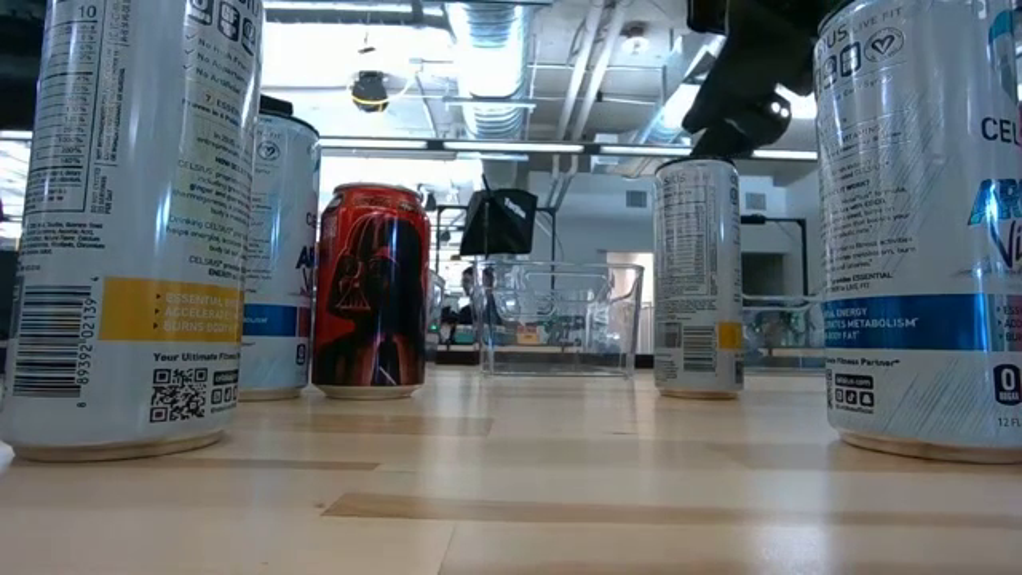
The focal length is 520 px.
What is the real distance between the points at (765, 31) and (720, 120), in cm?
11.0
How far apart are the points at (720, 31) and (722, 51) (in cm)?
9.9
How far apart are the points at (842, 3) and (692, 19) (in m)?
0.144
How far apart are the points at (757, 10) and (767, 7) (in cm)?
0.6
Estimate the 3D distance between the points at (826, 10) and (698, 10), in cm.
13.3
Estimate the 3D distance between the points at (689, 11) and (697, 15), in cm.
0.7
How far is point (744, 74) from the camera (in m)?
0.319
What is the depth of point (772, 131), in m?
0.404
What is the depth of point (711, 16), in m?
0.389
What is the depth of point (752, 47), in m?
0.320
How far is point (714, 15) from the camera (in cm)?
38.5
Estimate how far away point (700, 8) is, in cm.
38.5
